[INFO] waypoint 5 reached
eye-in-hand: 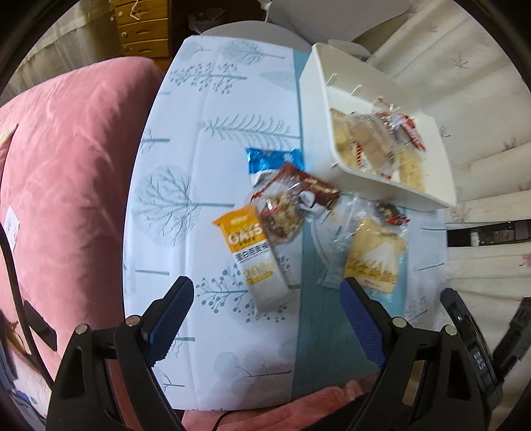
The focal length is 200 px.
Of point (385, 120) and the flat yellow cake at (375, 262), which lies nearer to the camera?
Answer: the flat yellow cake at (375, 262)
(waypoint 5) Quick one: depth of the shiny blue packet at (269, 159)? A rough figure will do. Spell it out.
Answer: twenty-four centimetres
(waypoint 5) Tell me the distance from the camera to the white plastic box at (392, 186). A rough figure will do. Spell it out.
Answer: twenty-one centimetres
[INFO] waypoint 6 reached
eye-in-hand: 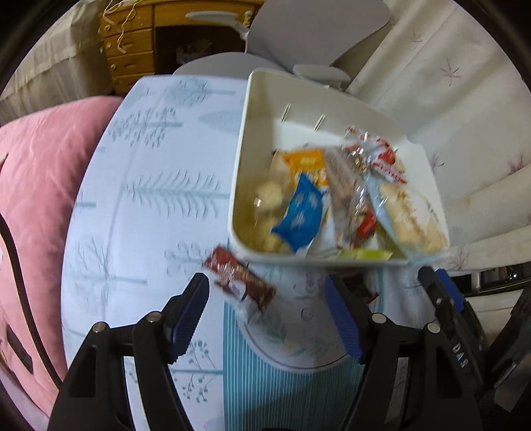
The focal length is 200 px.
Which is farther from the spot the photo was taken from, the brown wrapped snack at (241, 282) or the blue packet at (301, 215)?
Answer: the brown wrapped snack
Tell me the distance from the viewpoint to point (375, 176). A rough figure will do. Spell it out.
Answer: twenty-six centimetres
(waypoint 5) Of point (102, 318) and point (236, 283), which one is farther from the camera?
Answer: point (102, 318)
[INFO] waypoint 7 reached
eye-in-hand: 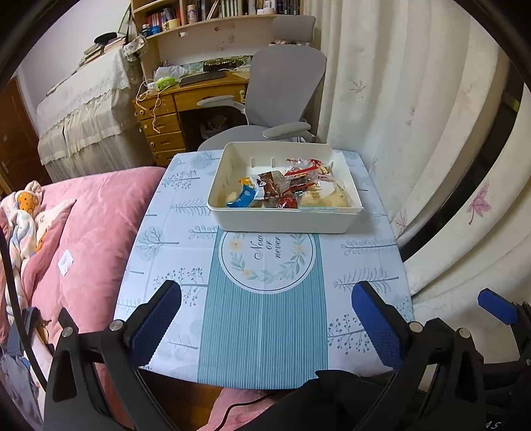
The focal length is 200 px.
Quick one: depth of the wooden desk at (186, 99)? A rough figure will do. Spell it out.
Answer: one hundred seven centimetres
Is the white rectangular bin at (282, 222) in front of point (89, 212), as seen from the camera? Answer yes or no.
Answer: yes
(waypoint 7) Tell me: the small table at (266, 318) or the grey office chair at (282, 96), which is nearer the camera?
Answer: the small table
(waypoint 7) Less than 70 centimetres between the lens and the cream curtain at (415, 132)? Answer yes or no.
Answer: yes
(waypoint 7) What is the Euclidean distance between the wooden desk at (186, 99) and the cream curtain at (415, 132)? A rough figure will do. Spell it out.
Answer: one hundred twenty-eight centimetres
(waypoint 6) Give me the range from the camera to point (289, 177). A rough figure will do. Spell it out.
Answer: twenty centimetres
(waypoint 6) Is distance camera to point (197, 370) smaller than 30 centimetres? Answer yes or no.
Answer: yes
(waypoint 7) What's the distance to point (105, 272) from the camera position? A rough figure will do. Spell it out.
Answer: fifty-two centimetres
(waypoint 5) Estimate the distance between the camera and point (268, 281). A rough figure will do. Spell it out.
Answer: twenty-two centimetres
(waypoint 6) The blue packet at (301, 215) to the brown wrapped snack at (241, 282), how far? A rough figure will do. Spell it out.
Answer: ten centimetres
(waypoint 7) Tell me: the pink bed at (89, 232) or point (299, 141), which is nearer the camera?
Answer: the pink bed at (89, 232)
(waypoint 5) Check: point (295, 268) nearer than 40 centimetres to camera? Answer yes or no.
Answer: yes
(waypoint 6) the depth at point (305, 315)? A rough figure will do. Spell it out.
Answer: twenty-two centimetres
